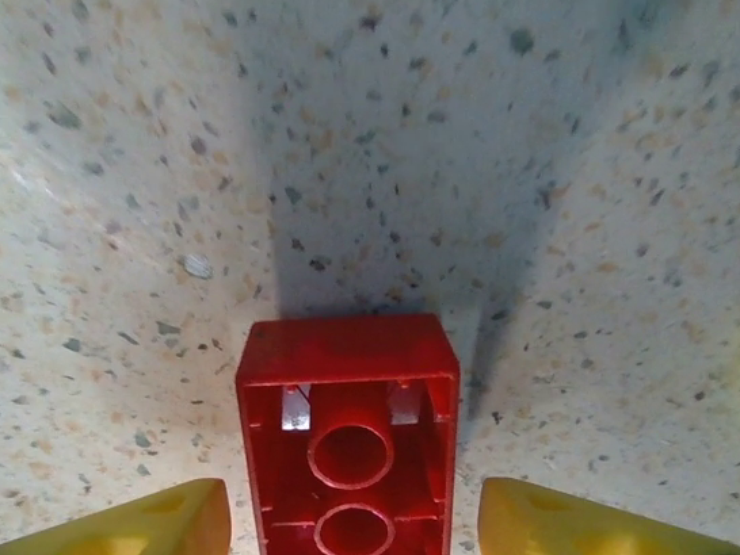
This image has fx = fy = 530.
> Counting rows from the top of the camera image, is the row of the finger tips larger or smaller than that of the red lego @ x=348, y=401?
larger
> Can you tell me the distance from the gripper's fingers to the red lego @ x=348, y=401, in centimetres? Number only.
2.4
